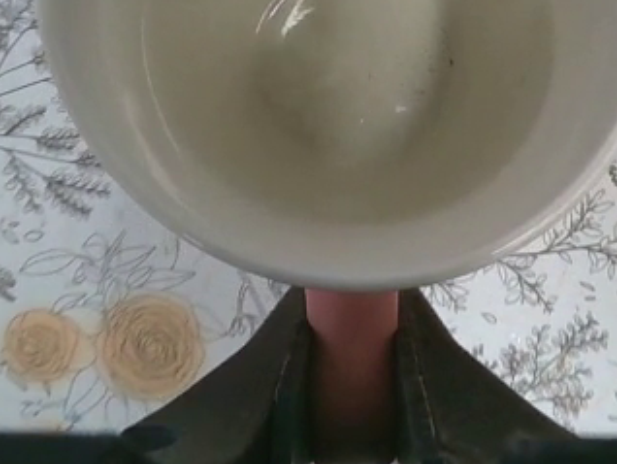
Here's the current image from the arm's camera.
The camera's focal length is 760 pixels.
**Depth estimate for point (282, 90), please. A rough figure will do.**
I'd estimate 5 inches.

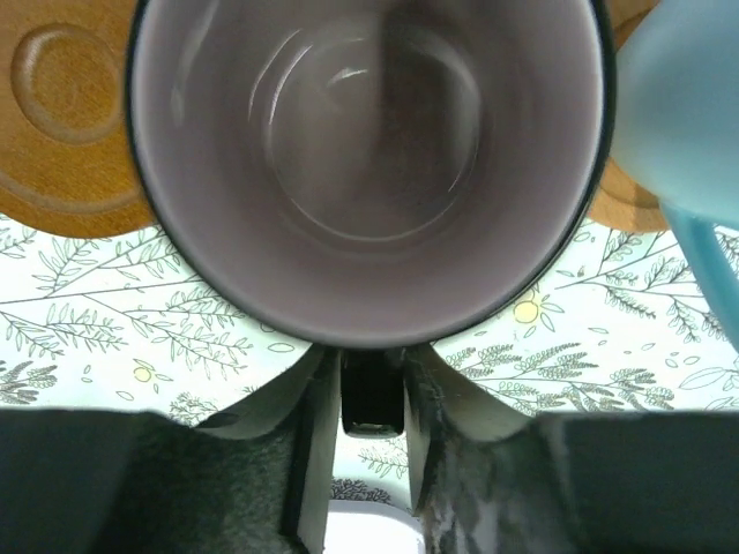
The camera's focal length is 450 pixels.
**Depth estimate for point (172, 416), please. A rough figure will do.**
I'd estimate 8 inches.

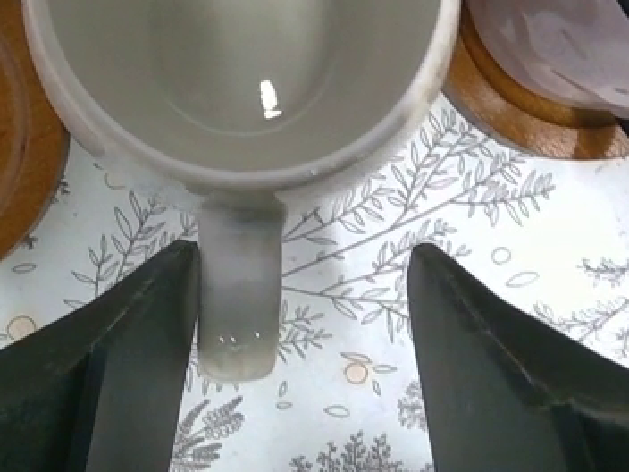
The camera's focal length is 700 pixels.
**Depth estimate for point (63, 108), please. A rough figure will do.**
I'd estimate 5 inches.

